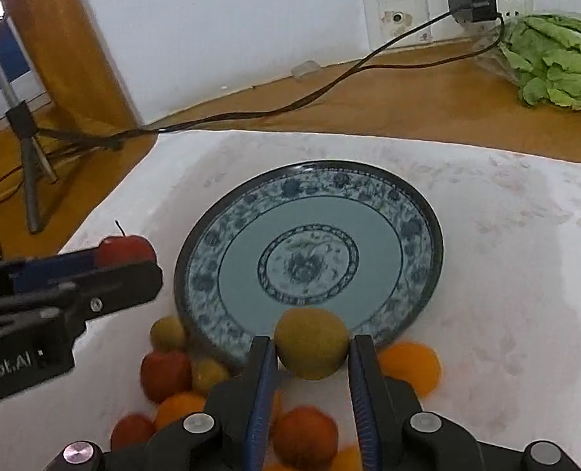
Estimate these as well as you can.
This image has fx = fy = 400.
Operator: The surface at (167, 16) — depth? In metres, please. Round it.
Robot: 0.42 m
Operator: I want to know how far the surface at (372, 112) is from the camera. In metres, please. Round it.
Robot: 0.39 m
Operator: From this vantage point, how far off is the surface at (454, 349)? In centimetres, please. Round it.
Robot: 20 cm
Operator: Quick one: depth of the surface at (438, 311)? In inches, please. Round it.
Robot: 9 in
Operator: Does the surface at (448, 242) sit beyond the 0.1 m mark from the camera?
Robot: yes
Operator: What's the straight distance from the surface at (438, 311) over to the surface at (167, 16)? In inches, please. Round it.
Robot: 17 in
